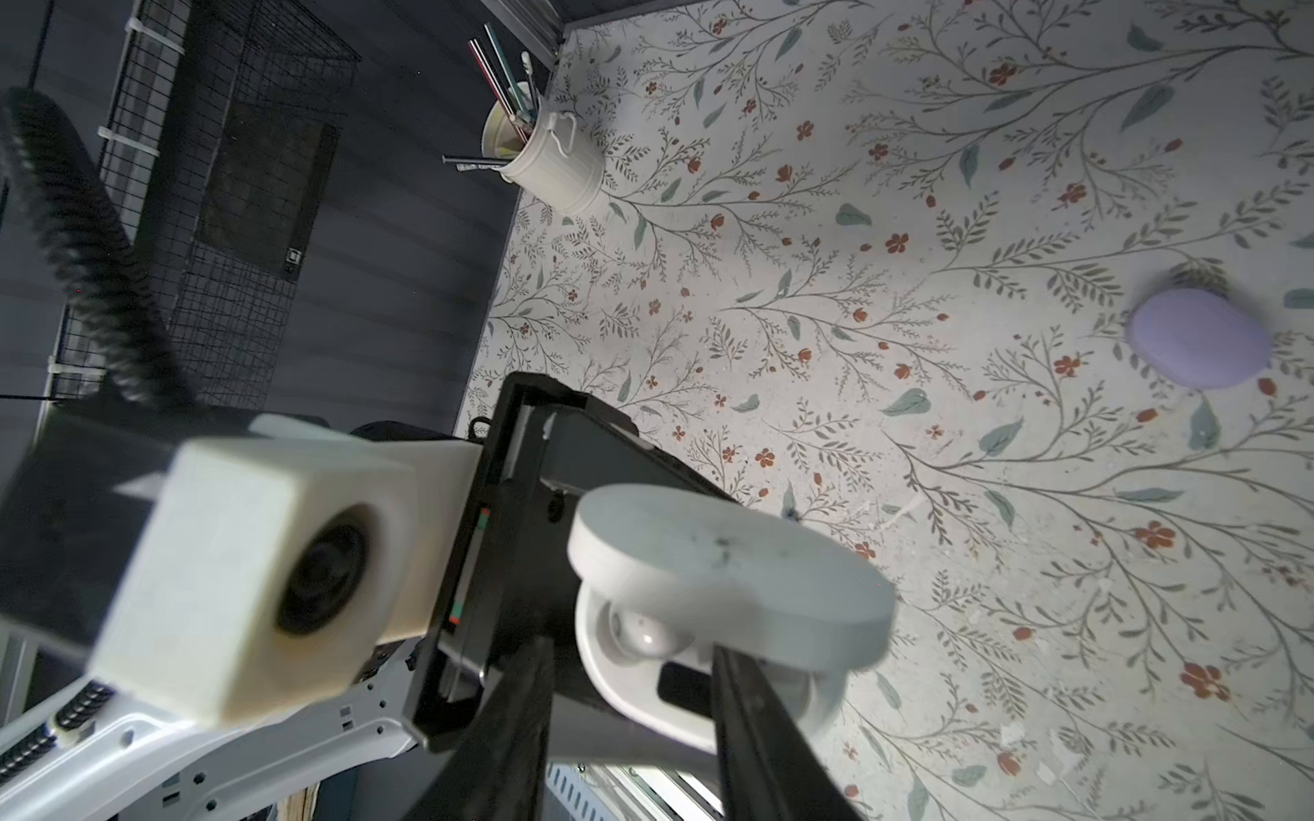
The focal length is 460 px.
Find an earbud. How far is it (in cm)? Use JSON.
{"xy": [645, 637], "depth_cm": 9.9}
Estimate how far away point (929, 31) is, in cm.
38.6
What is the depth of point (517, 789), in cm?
7.1
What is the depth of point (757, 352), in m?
0.440
